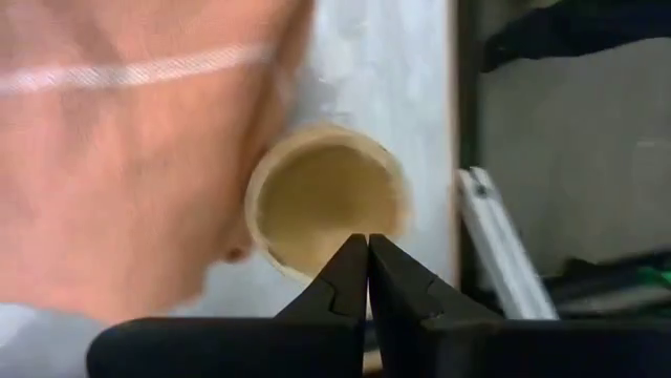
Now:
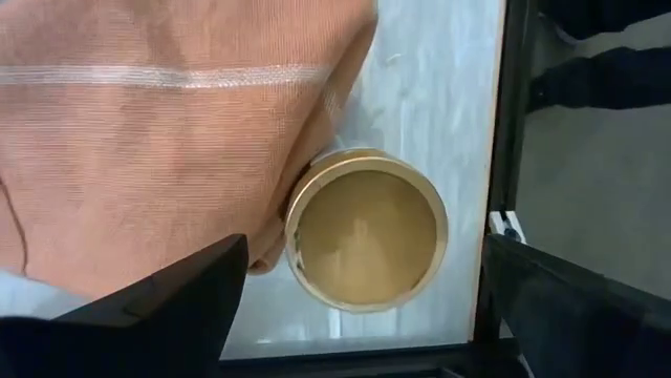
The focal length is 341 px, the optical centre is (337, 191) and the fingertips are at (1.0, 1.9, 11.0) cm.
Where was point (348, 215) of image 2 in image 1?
[310, 193]
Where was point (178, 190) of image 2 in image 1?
[133, 191]
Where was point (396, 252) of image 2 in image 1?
[363, 223]
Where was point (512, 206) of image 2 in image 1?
[480, 162]
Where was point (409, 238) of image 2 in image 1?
[373, 208]
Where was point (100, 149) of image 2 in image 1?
[44, 159]
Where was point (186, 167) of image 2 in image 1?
[137, 166]
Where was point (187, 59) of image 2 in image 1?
[121, 54]
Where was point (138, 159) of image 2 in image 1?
[87, 164]
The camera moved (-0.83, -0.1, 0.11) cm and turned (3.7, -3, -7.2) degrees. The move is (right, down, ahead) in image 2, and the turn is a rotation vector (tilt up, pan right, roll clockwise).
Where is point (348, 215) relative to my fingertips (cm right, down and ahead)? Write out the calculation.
Same point in image 1: (310, 193)
Lens distortion: small
Without the rotation = (310, 193) rotated by (-3.7, 3, 7.2) degrees = (326, 213)
Disparity in x = 326 - 348 = -22 px
Pixels from centre = 326 - 337 = -11 px
Depth = (focal length * move right - pixels from centre * move ahead) / disparity = (341 * (-0.83) - (-11) * 0.11) / (-22) = (-283.03 - (-1.21)) / (-22) = -281.82 / (-22) = 12.8 cm
Right of the camera = (x - centre x) * depth / focal length = (348 - 337) * 12.8 / 341 = 0.4 cm
Down from the camera = (y - centre y) * depth / focal length = (215 - 191) * 12.8 / 341 = 0.9 cm
Offset = (right, down, depth) - fingertips = (0.4, 0.9, 12.8) - (1.0, 1.9, 11.0) = (-0.6, -1.0, 1.8) cm
Would the fingertips close on that exact spot? no
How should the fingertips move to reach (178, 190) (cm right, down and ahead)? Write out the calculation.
Same point in image 1: (133, 191)
Lens distortion: small
Without the rotation = (133, 191) rotated by (-3.7, 3, 7.2) degrees = (157, 189)
Disparity in x = 157 - 178 = -21 px
Pixels from centre = 157 - 337 = -180 px
Depth = (focal length * move right - pixels from centre * move ahead) / disparity = (341 * (-0.83) - (-180) * 0.11) / (-21) = (-283.03 - (-19.8)) / (-21) = -263.23 / (-21) = 12.5 cm
Right of the camera = (x - centre x) * depth / focal length = (178 - 337) * 12.5 / 341 = -5.8 cm
Down from the camera = (y - centre y) * depth / focal length = (190 - 191) * 12.5 / 341 = 0.0 cm
Offset = (right, down, depth) - fingertips = (-5.8, 0.0, 12.5) - (1.0, 1.9, 11.0) = (-6.8, -1.9, 1.5) cm
Would the fingertips close on that exact spot? no
